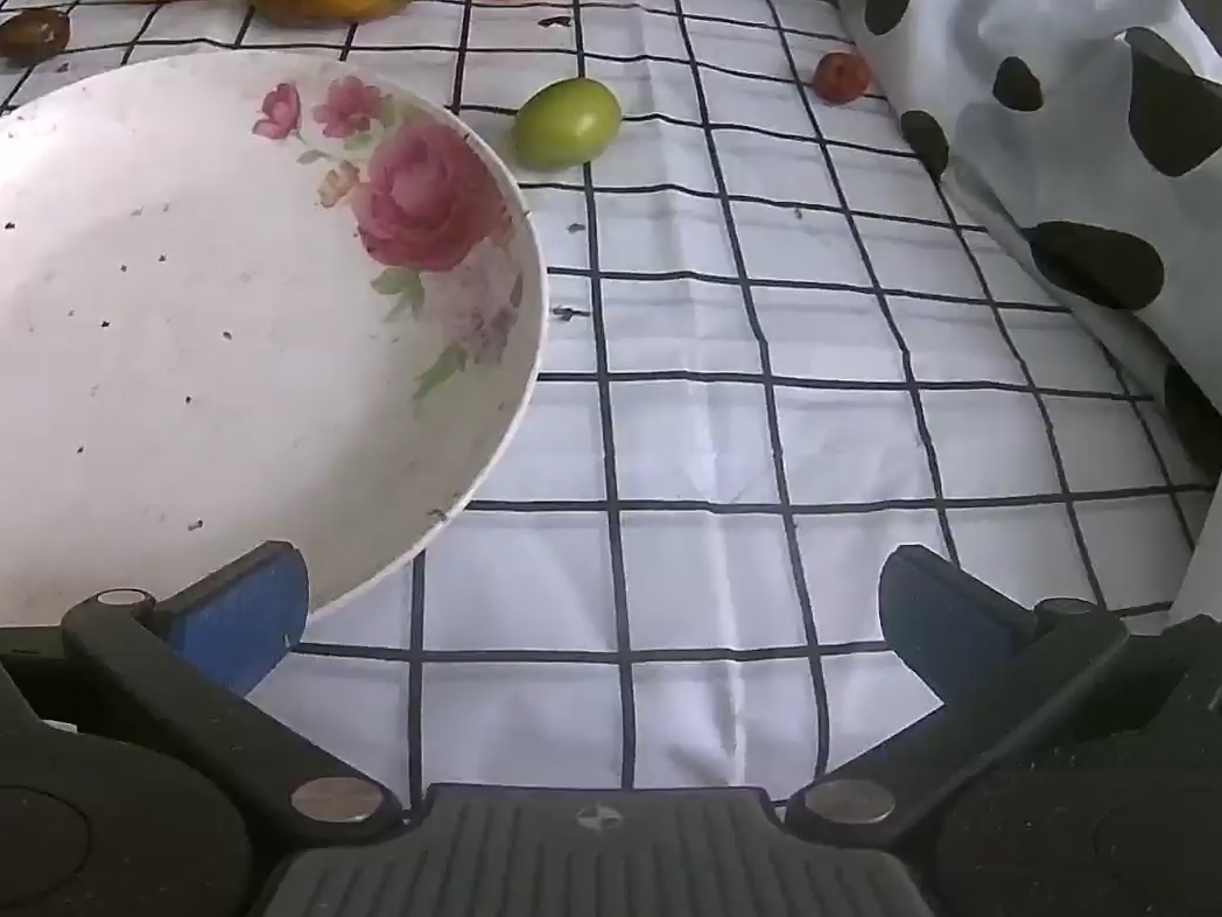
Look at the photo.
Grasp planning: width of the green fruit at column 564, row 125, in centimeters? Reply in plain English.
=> The width across the green fruit at column 564, row 125 works out to 3.7 cm.
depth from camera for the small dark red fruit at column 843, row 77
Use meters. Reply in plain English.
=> The distance from the camera to the small dark red fruit at column 843, row 77 is 0.337 m.
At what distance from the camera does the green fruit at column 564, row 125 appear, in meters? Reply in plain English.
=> Seen from the camera, the green fruit at column 564, row 125 lies at a depth of 0.277 m.
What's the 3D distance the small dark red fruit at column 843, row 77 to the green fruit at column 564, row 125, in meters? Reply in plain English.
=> The segment joining the small dark red fruit at column 843, row 77 and the green fruit at column 564, row 125 has a length of 0.132 m.
